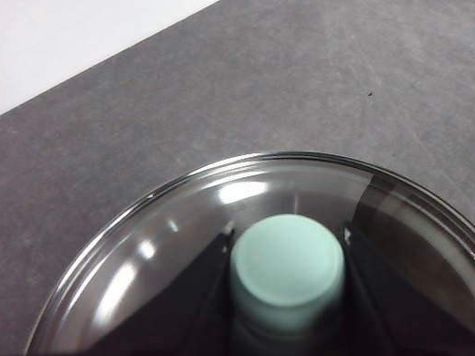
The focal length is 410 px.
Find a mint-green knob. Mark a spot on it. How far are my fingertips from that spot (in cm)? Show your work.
Where the fingertips would meet: at (290, 238), depth ≈ 12.3 cm
Mint-green knob: at (287, 257), depth ≈ 10.4 cm
Ahead = object depth - fingertip depth = 10.4 - 12.3 = -1.9 cm
Right of the fingertips ≈ -0.1 cm
Down from the fingertips ≈ 0.0 cm
Total distance = √(ahead² + right² + down²) = √((-1.9)² + (-0.1)² + 0.0²) = 1.9 cm
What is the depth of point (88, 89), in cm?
46.3
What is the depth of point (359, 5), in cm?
58.8
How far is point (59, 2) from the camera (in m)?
0.436
